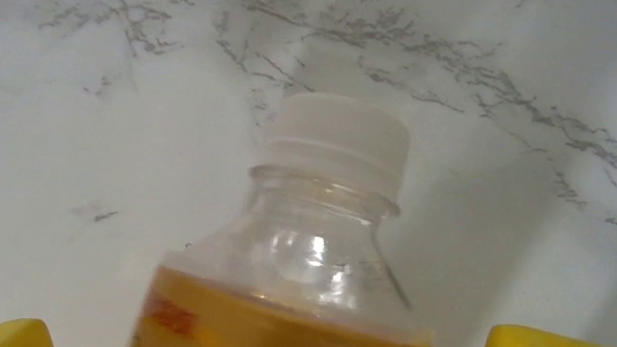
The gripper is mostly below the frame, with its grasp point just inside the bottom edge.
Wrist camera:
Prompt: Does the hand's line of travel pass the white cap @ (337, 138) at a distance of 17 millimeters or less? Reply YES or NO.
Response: NO

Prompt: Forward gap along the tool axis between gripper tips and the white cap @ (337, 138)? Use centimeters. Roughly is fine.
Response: 5

